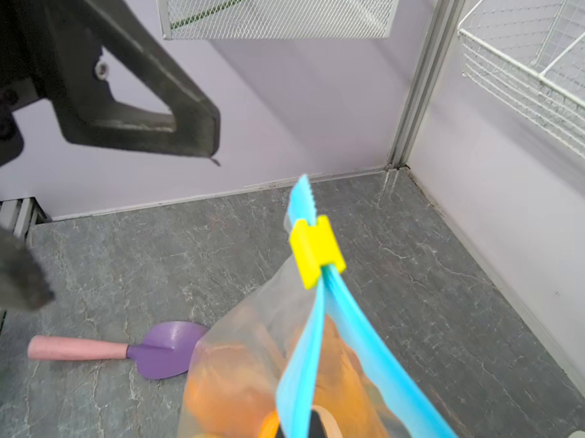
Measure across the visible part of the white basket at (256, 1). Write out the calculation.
Actual span: about 26.1 cm
Opposite edges: (157, 1), (397, 1)
Span in the image = 397 - 157 = 240 px
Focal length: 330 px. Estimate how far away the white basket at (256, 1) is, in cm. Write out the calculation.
Distance = focal length * actual span / span in the image = 330 * 26.1 / 240 = 35.9 cm
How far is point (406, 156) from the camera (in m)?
0.74
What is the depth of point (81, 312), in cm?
45.4
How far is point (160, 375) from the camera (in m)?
0.40
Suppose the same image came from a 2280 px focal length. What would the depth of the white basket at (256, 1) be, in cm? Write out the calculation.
Distance = focal length * actual span / span in the image = 2280 * 26.1 / 240 = 247.9 cm
